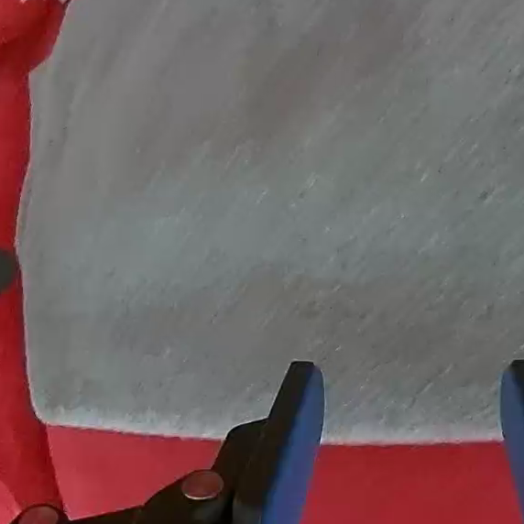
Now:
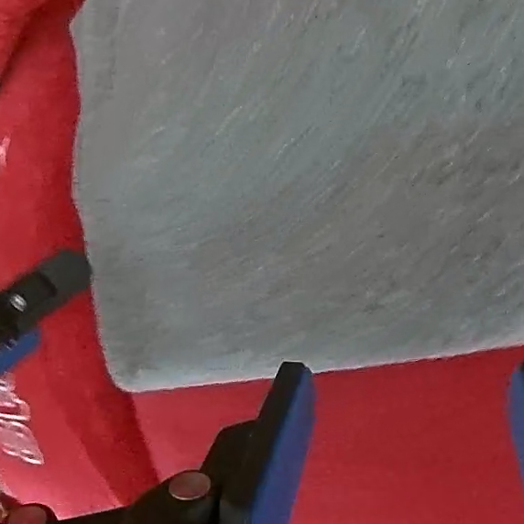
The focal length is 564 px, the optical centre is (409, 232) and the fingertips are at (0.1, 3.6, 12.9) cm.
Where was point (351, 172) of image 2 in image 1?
[245, 294]
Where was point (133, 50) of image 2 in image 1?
[83, 135]
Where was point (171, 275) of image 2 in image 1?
[94, 336]
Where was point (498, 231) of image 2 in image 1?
[345, 362]
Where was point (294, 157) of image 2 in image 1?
[204, 271]
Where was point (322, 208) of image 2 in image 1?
[221, 316]
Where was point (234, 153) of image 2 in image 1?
[158, 256]
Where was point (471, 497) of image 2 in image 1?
out of view
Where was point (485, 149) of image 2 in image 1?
[342, 300]
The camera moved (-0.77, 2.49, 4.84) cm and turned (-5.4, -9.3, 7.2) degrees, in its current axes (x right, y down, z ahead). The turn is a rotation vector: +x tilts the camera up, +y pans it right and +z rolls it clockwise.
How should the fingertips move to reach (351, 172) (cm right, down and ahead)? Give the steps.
Same point in image 1: (245, 294)
Lens distortion: small
Corrected for the turn = (245, 294) rotated by (5.4, 9.3, -7.2) degrees = (347, 253)
Shift in y = 253 - 172 = 81 px
Pixels from centre = 253 - 232 = 21 px
Depth = (focal length * move down - pixels from centre * move ahead) / shift = (564 * 2.49 - 21 * 4.84) / 81 = (1404.36 - 101.64) / 81 = 1302.72 / 81 = 16.1 cm
Right of the camera = (x - centre x) * depth / focal length = (351 - 409) * 16.1 / 564 = -1.7 cm
Down from the camera = (y - centre y) * depth / focal length = (172 - 232) * 16.1 / 564 = -1.7 cm
From the fingertips = (right, down, depth) - fingertips = (-1.7, -1.7, 16.1) - (0.1, 3.6, 12.9) = (-1.8, -5.3, 3.2) cm
Between the fingers? no
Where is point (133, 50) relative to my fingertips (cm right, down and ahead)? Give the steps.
Same point in image 1: (83, 135)
Lens distortion: too large to triangulate
Estimated depth ≈ 21.7 cm
Right of the camera ≈ -12.1 cm
Down from the camera ≈ -8.0 cm
From the fingertips = (right, down, depth) - fingertips = (-12.1, -8.0, 21.7) - (0.1, 3.6, 12.9) = (-12.2, -11.6, 8.8) cm
Between the fingers? no
